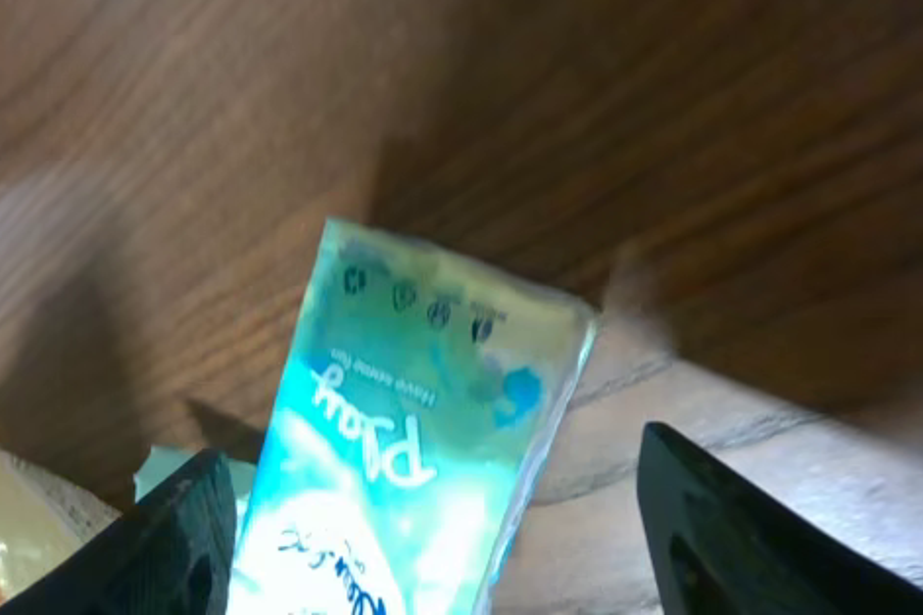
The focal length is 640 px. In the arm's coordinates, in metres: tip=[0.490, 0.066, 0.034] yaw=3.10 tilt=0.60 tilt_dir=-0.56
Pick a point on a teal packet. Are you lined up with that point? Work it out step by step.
Teal packet: pixel (404, 439)
Spot straight below the gripper: (444, 468)
Error right in the image ≈ -0.007 m
Error up in the image ≈ 0.003 m
Image right, in the arm's axes = (cos(yaw), sin(yaw)) = (cos(3.10), sin(3.10)) = (-0.999, 0.042)
Image up, in the arm's axes = (-sin(yaw), cos(yaw)) = (-0.042, -0.999)
Move = error right × image right + error up × image up = -0.007 × (-0.999, 0.042) + 0.003 × (-0.042, -0.999) = (0.007, -0.003) m
Target = tip + move = (0.490, 0.066) + (0.007, -0.003) = (0.497, 0.063) m
Distance to move = √(0.007² + (-0.003)²) = 0.008 m
Lined up (within 0.02 m)? 0.008 < 0.02, so yes
